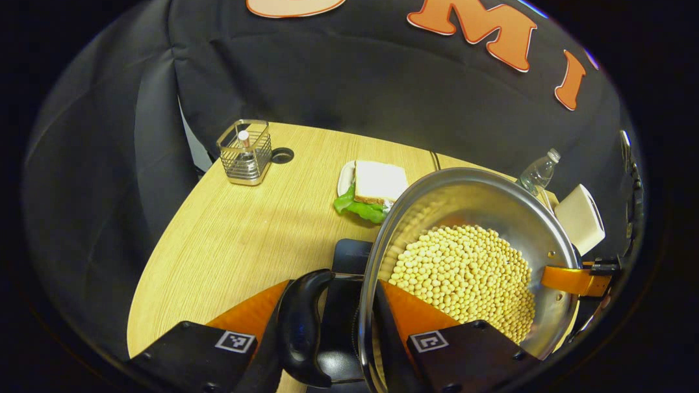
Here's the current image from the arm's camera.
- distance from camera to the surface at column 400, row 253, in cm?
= 18.9
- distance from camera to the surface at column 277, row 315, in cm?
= 9.2
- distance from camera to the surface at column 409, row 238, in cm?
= 19.4
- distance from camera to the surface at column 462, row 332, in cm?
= 6.4
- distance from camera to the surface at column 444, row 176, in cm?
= 17.3
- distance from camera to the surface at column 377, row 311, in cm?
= 10.2
